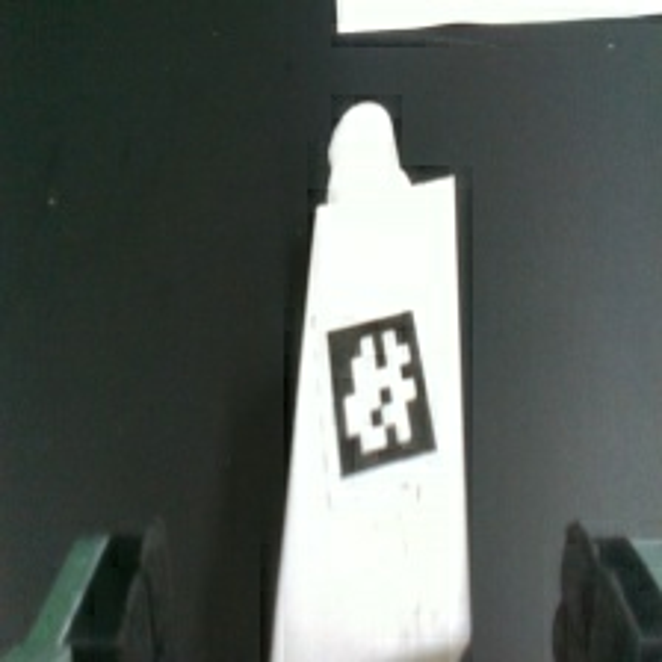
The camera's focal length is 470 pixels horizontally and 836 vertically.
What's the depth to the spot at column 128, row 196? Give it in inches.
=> 6.5
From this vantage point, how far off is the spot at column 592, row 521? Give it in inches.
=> 5.0
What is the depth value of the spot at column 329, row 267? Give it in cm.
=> 11.6
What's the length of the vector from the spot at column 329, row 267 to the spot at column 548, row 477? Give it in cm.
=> 7.1
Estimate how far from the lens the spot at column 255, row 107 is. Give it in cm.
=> 18.1
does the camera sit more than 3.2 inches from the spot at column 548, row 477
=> Yep.
